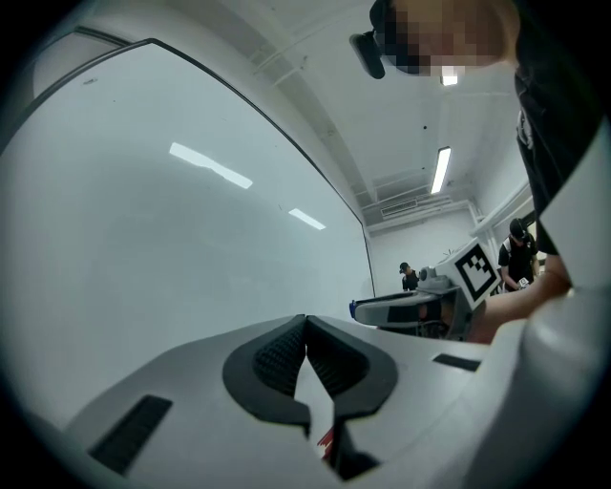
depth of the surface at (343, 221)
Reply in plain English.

Somewhere near 627 mm.

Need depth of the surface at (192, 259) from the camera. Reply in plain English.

I'd say 132 mm.

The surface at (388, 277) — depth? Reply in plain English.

Somewhere near 3492 mm.

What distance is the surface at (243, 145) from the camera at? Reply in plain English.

I'd estimate 227 mm.

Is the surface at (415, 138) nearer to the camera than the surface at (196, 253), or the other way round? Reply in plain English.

The surface at (196, 253) is closer to the camera.

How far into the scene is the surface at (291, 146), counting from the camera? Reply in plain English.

Estimated at 383 mm.

